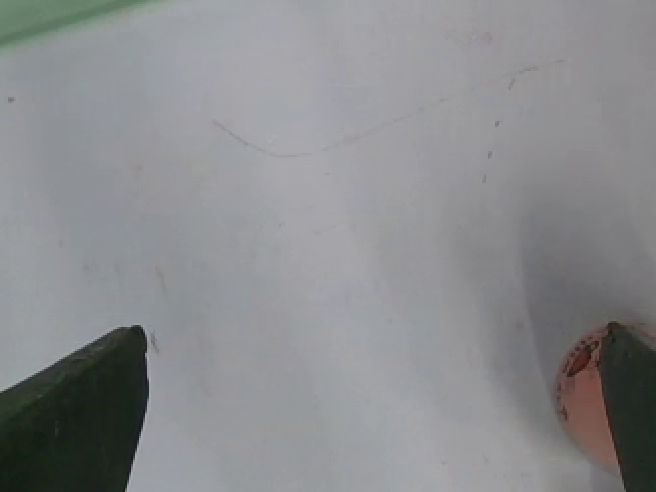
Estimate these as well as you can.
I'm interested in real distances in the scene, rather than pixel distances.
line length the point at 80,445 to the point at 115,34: 28 cm
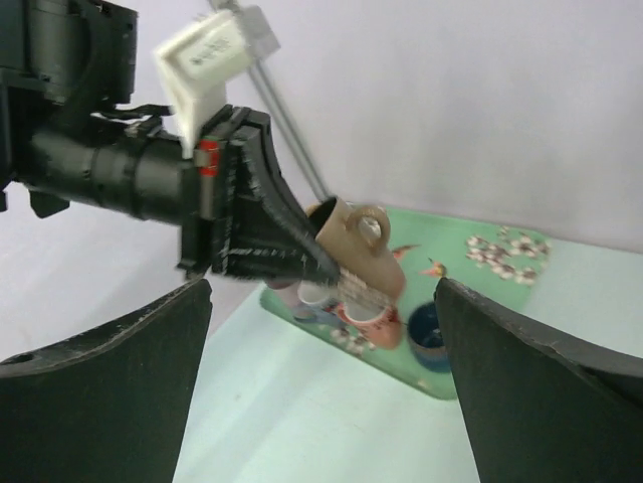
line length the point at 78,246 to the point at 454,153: 63 cm
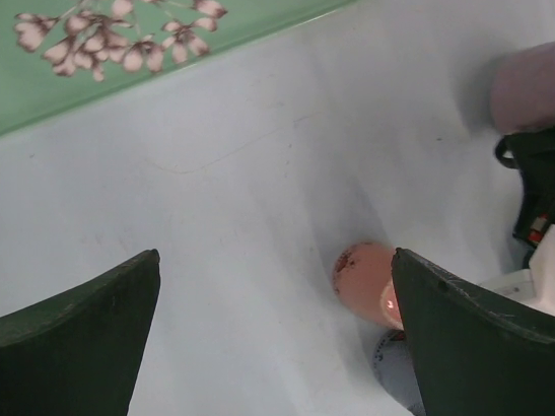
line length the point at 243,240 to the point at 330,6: 23 cm
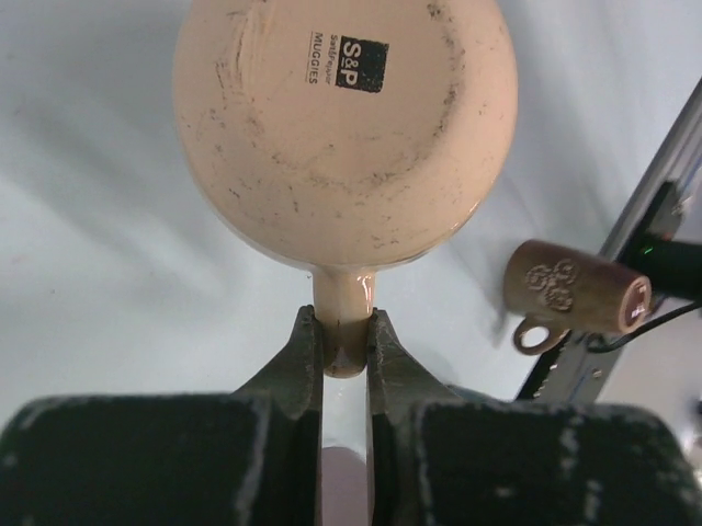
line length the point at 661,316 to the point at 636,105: 24 cm
